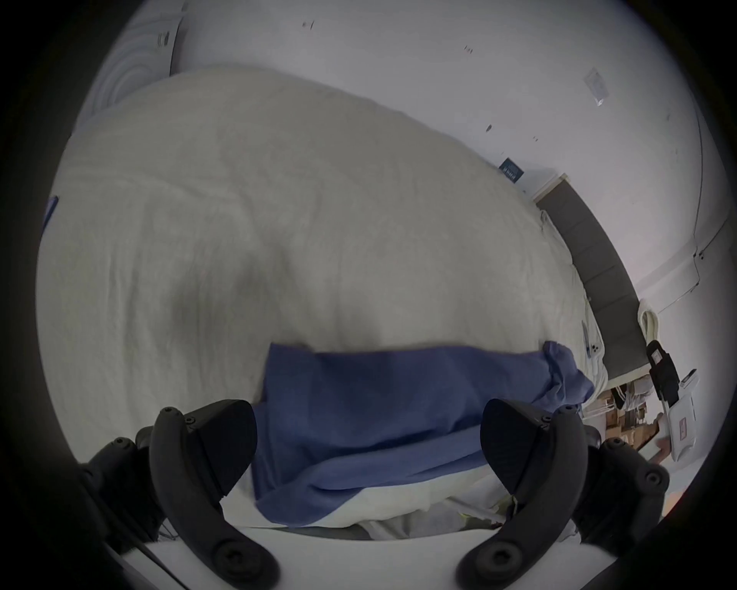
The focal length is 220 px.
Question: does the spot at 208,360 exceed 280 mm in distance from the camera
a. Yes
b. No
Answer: b

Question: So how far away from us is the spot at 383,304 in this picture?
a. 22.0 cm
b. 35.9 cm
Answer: a

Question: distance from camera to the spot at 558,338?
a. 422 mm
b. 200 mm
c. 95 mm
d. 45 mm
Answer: a

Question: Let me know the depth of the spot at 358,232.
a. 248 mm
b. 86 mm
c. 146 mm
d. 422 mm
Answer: a

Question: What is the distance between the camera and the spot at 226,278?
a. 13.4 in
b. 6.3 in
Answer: b

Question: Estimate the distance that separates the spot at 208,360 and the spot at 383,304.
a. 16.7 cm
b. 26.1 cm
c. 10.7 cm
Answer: a

